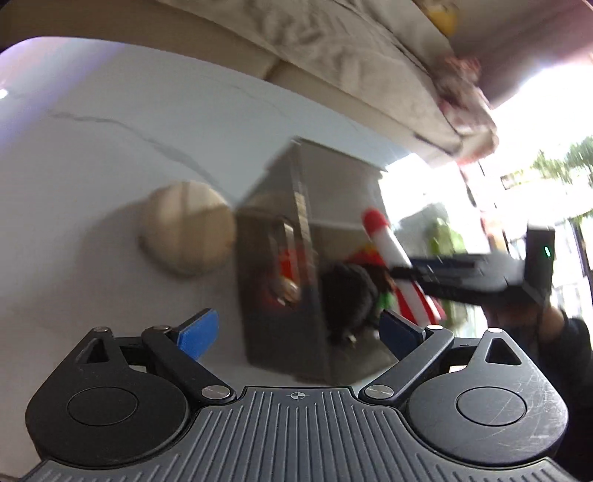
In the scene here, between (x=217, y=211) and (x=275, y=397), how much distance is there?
0.24m

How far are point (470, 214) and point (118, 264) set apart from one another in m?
2.71

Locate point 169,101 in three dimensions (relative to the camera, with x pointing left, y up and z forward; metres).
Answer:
(0.177, 0.200, 0.318)

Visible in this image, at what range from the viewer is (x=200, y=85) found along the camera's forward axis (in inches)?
14.08

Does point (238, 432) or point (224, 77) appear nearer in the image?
point (238, 432)

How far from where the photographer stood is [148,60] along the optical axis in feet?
1.02

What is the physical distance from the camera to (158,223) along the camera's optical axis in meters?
0.24

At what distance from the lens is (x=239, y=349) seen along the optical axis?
28.2cm

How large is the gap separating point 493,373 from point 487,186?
9.905ft

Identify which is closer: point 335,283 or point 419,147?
point 335,283

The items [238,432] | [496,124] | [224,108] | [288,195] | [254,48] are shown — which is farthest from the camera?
[496,124]

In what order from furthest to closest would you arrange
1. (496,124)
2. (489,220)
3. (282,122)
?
(489,220) → (496,124) → (282,122)

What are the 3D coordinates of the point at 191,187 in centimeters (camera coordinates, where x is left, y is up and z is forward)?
(10.8, 5.9, 26.6)

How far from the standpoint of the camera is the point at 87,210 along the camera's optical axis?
0.733ft

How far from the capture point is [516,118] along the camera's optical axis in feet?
6.25

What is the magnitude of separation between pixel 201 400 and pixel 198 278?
23.4 centimetres

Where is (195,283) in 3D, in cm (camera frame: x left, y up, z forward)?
(10.6, -3.9, 27.7)

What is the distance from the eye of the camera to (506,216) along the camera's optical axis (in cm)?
230.2

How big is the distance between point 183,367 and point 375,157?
2.004ft

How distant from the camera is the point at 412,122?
1093 millimetres

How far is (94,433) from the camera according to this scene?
38mm

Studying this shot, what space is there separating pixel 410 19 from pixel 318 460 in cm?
173.6

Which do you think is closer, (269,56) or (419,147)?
(269,56)
